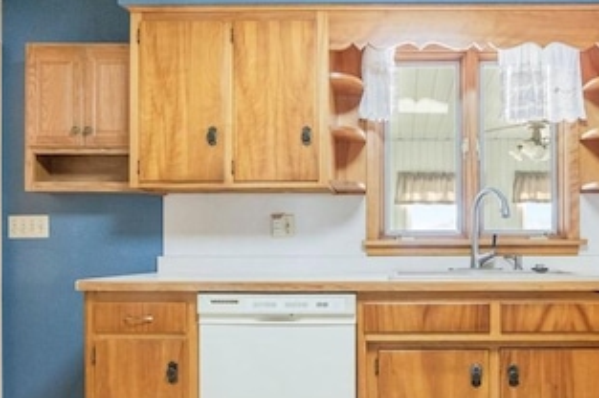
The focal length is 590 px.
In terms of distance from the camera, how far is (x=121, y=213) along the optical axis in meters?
3.17

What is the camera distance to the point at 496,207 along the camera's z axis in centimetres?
282

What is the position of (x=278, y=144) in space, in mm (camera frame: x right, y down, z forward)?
(-76, -226, 2644)

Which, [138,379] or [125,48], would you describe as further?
[125,48]

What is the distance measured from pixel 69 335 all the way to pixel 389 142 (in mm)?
1917

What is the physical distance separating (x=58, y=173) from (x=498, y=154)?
2220mm

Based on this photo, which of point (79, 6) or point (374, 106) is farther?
point (79, 6)

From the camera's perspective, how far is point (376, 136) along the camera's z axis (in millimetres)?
2880

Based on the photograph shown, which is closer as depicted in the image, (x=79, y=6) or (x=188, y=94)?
(x=188, y=94)

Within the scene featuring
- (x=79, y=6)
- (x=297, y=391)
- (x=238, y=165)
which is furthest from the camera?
(x=79, y=6)

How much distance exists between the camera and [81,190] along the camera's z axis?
3.03m

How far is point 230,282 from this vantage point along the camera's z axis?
2.26m

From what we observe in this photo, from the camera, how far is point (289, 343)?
2210 millimetres

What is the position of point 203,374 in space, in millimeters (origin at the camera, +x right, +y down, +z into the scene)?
(-357, 673, 2247)

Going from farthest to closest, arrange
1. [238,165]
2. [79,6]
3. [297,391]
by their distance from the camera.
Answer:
[79,6] > [238,165] > [297,391]

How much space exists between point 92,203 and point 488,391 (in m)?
2.19

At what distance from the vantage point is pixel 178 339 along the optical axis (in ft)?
7.50

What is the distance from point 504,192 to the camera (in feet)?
9.29

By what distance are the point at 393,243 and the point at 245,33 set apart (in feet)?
3.75

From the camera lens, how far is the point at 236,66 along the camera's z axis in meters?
2.71

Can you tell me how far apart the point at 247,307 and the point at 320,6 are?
1.34m

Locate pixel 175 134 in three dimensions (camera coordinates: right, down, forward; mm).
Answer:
(-521, -264, 2736)

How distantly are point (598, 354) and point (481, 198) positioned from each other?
89 cm
